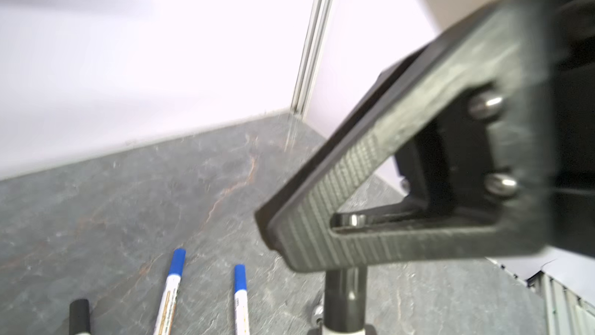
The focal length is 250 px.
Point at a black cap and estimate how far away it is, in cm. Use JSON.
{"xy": [80, 324], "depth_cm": 22.8}
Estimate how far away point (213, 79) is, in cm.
49.0
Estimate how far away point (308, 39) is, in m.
0.629
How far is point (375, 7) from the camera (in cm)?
54.0
